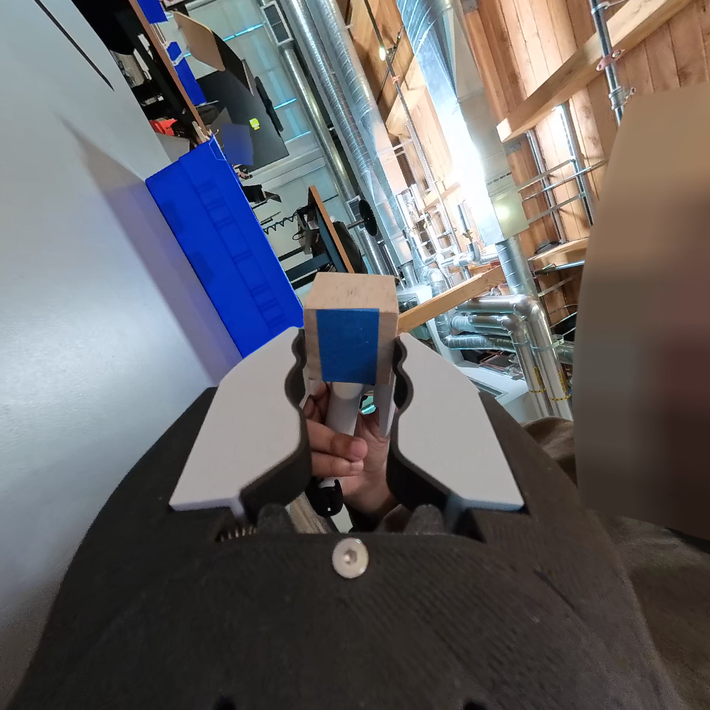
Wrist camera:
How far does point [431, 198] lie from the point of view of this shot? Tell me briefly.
It's 429.2 cm away.
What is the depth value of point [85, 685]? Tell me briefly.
It's roughly 3.8 cm from the lens.
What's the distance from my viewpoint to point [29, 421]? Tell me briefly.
Point [29, 421] sits about 10.6 cm away.
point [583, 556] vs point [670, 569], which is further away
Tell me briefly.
Point [670, 569] is the more distant one.
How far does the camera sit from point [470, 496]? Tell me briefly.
Close to 6.3 cm.
